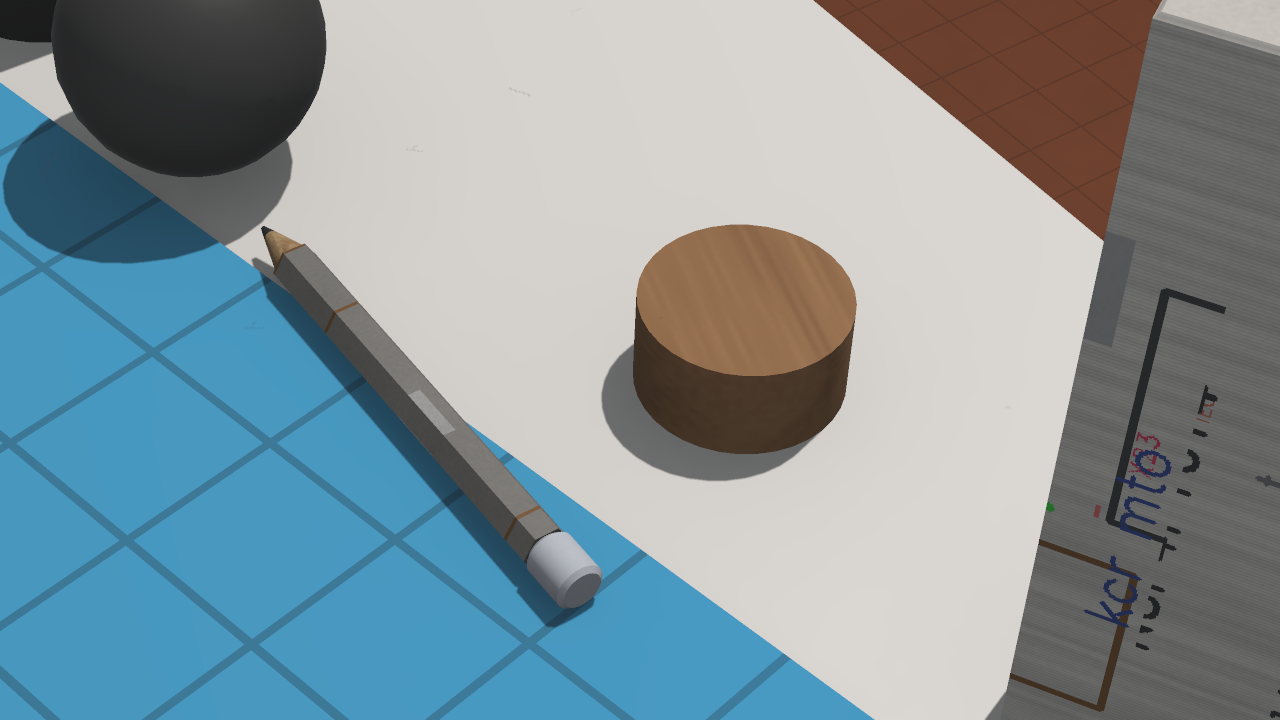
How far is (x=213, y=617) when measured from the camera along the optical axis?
1.545ft

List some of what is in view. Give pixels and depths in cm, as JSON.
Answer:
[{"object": "pencil", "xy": [437, 425], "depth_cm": 49.4}]

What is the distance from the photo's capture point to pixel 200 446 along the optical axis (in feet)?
1.643

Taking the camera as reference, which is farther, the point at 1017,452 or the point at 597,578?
the point at 1017,452

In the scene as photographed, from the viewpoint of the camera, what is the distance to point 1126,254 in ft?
1.150

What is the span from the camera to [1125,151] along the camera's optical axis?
34.0 centimetres

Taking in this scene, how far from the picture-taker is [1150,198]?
0.343 meters

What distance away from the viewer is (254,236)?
1.792 feet

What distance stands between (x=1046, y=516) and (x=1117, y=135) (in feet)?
4.537

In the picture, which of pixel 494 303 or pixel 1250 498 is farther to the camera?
pixel 494 303

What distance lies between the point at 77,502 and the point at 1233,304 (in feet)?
0.774

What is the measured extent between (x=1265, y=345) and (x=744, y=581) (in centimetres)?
15.4

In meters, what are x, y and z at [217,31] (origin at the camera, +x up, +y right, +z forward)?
(0.065, -0.084, 0.518)

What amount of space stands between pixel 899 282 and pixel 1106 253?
19.1cm

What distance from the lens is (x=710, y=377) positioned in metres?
0.494

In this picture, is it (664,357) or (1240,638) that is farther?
(664,357)

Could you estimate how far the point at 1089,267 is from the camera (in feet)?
1.800

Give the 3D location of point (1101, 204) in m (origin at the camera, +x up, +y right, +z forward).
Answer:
(0.101, 0.300, 1.687)
